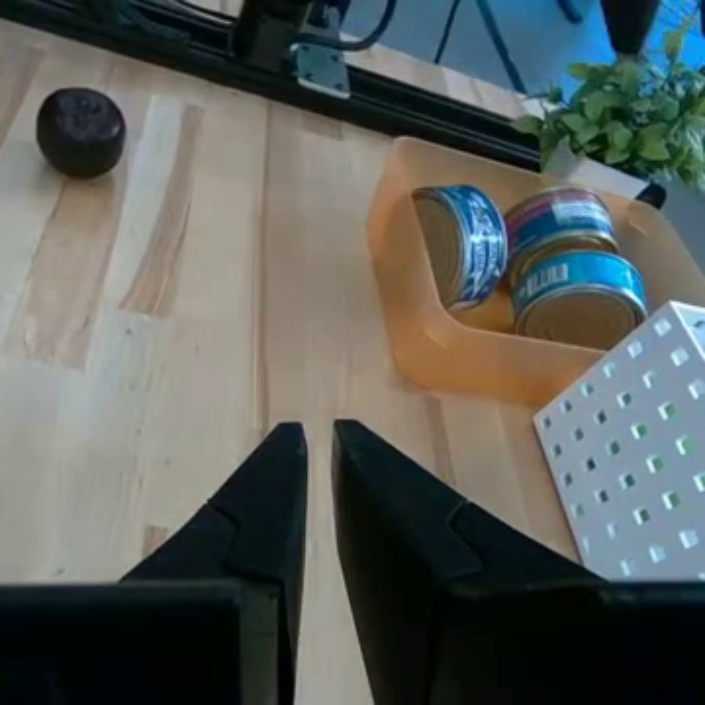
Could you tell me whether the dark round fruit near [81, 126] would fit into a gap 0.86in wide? No.
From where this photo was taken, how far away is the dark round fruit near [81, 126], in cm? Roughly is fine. Roughly 40cm.
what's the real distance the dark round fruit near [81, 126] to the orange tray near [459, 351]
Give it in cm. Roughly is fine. About 27cm, straight-line.
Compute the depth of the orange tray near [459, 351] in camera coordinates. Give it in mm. Roughly 376mm.
